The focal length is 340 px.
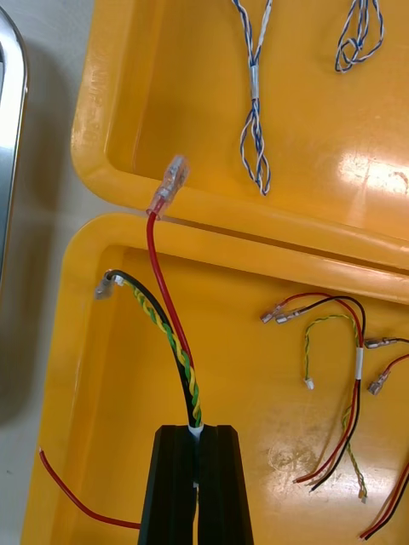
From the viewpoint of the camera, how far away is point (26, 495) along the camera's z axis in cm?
25.0

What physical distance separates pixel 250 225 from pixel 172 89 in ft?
0.359

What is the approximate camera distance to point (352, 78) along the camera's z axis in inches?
8.34

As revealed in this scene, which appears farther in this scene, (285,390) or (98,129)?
(285,390)

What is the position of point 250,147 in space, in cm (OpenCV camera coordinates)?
(3.4, -8.0, 21.4)

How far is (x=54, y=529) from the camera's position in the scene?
7.19 inches

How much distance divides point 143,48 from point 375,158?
0.162 m

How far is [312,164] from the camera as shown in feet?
0.719

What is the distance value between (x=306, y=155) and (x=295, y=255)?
90 mm

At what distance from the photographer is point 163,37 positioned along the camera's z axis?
0.659ft

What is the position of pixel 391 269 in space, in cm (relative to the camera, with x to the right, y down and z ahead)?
(10.0, -0.1, 17.2)

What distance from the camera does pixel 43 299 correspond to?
8.84 inches

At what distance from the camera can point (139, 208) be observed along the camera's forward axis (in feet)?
0.502

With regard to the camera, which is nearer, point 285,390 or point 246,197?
point 246,197

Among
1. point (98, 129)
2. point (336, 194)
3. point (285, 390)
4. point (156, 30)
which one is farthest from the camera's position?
point (285, 390)

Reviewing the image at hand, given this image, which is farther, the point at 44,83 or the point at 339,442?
the point at 339,442

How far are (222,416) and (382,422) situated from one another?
4.89 inches

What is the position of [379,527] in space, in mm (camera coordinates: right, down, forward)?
(148, 208, 270)

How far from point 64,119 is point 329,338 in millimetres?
230

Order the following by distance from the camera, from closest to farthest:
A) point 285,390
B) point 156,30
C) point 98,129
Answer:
point 98,129 → point 156,30 → point 285,390

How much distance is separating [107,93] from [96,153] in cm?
2.6

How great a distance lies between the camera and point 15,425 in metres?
0.239

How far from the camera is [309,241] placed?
0.164 meters
